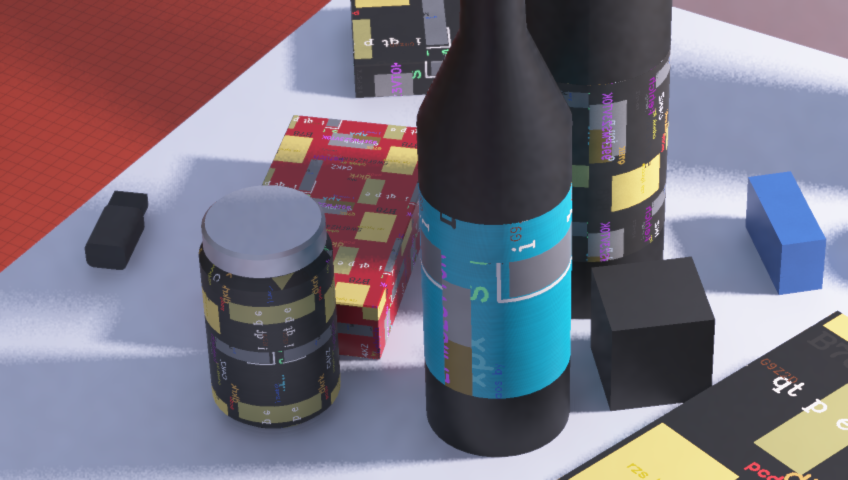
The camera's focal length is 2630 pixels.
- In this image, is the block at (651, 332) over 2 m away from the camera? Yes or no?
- No.
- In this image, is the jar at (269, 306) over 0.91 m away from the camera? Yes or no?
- Yes.
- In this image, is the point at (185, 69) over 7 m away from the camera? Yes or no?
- No.
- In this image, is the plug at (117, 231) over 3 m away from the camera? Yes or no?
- No.
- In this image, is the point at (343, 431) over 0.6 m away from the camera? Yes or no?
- Yes.
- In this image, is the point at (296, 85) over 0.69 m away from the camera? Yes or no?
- Yes.
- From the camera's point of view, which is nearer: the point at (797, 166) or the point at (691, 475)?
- The point at (691, 475).
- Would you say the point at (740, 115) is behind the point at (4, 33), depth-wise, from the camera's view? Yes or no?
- No.
